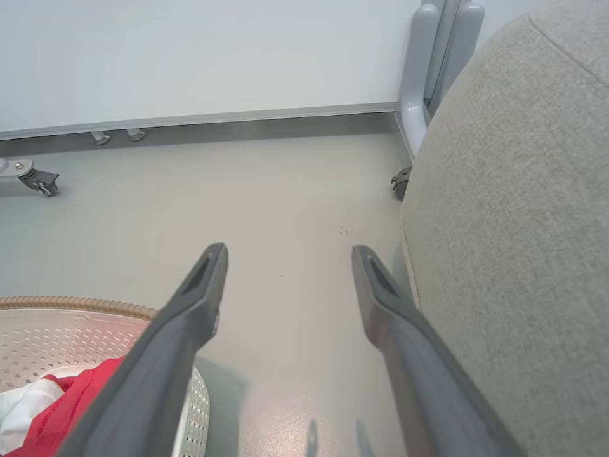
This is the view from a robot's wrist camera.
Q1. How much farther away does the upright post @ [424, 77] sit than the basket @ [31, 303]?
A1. 26.8 cm.

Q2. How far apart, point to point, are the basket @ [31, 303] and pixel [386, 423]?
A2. 38.7 cm.

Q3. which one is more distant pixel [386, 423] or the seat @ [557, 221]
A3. Pixel [386, 423].

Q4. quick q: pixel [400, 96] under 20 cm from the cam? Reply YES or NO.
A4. NO.

